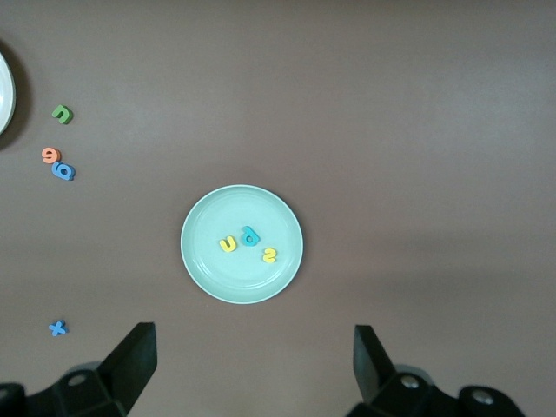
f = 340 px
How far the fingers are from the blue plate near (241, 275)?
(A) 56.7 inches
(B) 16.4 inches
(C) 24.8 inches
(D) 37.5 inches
(B)
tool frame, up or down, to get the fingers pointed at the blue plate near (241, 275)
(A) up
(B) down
(B)
